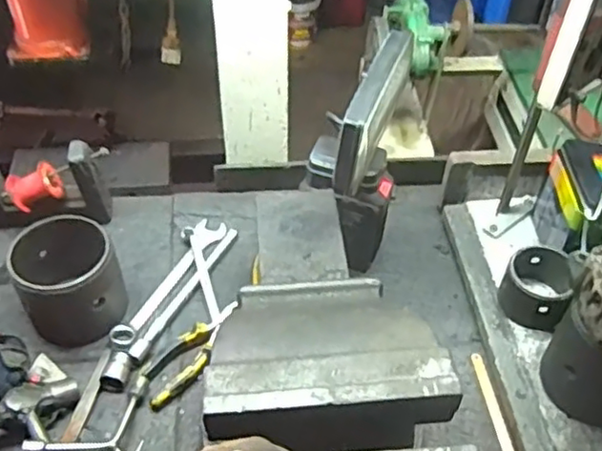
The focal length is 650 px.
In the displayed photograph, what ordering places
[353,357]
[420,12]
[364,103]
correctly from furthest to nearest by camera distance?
[420,12] → [364,103] → [353,357]

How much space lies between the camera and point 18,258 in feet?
2.729

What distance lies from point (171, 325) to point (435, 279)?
1.252ft

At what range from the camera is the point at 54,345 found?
85.2 centimetres

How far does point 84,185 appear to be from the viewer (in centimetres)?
92.7

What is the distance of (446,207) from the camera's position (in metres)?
1.005

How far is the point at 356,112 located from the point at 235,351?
29.9 cm

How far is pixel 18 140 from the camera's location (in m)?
1.411

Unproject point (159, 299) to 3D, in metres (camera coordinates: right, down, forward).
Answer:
(-0.195, 0.103, 0.897)

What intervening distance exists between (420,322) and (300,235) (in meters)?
0.251

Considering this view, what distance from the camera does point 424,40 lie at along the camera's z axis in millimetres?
1117

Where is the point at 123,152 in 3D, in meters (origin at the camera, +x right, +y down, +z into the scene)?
(-0.358, -0.148, 1.329)

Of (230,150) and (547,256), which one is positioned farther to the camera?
(230,150)

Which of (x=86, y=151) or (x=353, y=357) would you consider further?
(x=86, y=151)

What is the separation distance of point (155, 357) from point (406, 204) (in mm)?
473

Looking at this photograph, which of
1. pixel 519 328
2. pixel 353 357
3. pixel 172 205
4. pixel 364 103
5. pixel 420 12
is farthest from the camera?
pixel 420 12

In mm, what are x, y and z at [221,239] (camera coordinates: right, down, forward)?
(-119, 22, 978)

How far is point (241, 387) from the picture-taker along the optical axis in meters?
0.499

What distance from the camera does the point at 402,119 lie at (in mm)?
1295

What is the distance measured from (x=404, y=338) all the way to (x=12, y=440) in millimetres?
503

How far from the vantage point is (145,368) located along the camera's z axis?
0.812m

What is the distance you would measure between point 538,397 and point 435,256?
10.76 inches
